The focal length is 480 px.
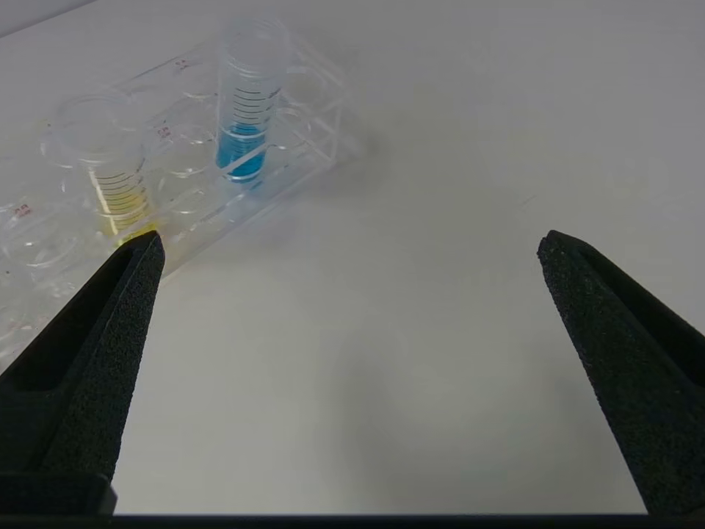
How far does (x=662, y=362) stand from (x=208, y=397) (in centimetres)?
21.0

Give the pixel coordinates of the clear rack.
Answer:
[26, 242]

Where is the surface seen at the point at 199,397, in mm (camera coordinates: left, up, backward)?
(79, -69, -240)

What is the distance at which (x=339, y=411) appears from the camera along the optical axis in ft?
0.82

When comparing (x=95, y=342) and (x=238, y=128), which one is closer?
(x=95, y=342)

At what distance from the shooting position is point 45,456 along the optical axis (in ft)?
0.20

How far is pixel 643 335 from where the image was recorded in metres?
0.09

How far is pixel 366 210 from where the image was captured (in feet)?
1.04

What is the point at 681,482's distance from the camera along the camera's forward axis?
7.7 cm

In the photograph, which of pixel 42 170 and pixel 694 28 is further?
pixel 694 28

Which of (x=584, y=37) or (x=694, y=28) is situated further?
(x=694, y=28)

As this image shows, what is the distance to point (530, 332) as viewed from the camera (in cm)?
29.1

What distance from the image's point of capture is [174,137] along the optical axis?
1.054 ft

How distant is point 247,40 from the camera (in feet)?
0.66

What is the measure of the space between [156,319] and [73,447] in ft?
0.65

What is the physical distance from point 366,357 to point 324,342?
2.5 centimetres

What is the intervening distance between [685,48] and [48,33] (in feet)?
1.89

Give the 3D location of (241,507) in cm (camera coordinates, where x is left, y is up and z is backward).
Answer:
(5.2, -11.4, -21.8)
